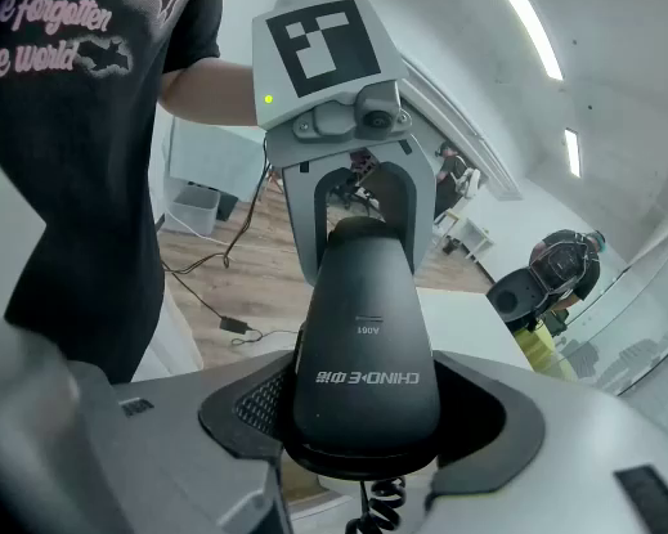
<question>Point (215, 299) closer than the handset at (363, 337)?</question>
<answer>No.</answer>
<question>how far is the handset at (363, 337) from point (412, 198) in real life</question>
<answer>110 millimeters.</answer>
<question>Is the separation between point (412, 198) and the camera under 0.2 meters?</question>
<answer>Yes.</answer>
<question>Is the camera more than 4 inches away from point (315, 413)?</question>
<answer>No.</answer>
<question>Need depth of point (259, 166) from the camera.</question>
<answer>1026 millimeters.</answer>
